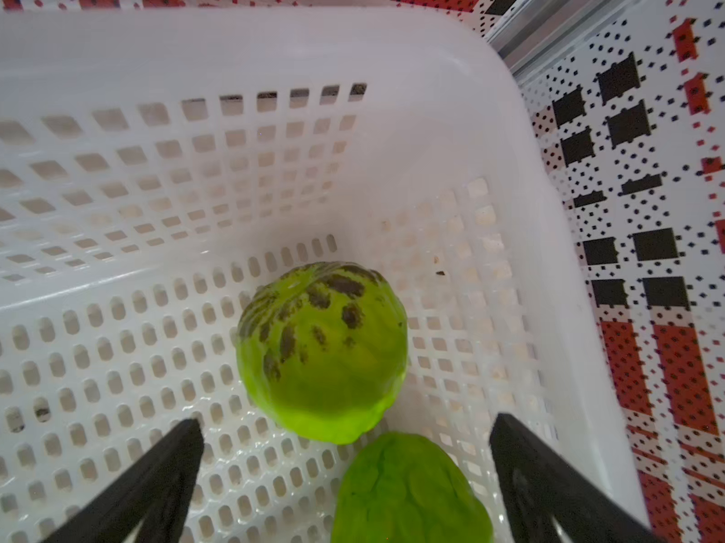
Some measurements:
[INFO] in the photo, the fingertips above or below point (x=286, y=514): above
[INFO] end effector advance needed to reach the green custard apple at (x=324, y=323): 26 mm
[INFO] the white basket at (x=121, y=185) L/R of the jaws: left
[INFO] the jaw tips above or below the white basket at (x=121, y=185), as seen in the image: below
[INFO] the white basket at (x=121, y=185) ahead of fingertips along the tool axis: 50 mm
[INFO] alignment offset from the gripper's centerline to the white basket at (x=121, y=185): left: 82 mm; up: 63 mm
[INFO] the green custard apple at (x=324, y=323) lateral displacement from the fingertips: left: 7 mm
